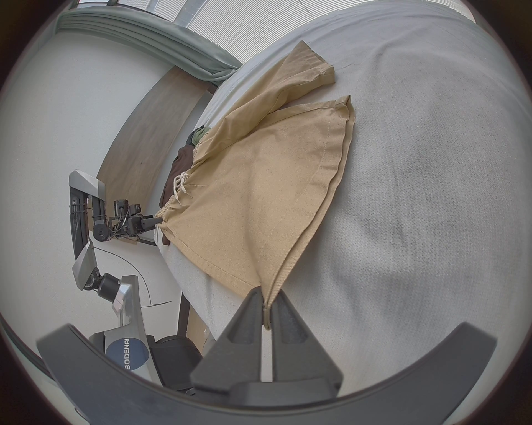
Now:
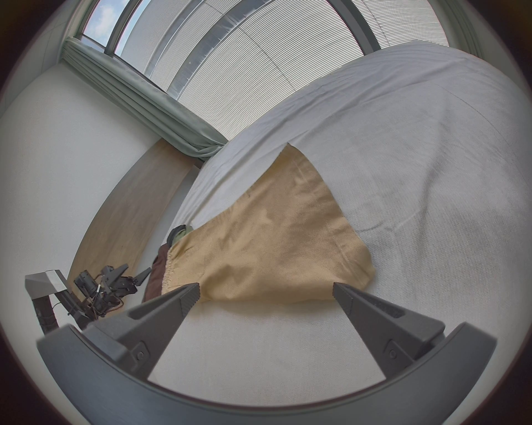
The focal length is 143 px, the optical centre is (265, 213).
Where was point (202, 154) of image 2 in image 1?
[216, 78]
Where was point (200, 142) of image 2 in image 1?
[214, 66]
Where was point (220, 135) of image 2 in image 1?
[234, 59]
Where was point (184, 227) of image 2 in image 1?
[202, 127]
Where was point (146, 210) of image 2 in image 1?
[163, 130]
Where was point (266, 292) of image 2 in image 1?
[273, 96]
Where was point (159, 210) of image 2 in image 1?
[175, 129]
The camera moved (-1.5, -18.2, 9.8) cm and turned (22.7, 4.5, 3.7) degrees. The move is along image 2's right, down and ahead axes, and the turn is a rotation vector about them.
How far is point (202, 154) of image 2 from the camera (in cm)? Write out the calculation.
Same point in image 1: (216, 78)
Lens distortion: too large to triangulate
Estimated depth ≈ 113.3 cm
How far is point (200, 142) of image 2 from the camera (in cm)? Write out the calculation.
Same point in image 1: (214, 66)
Lens distortion: too large to triangulate
Estimated depth ≈ 108.0 cm
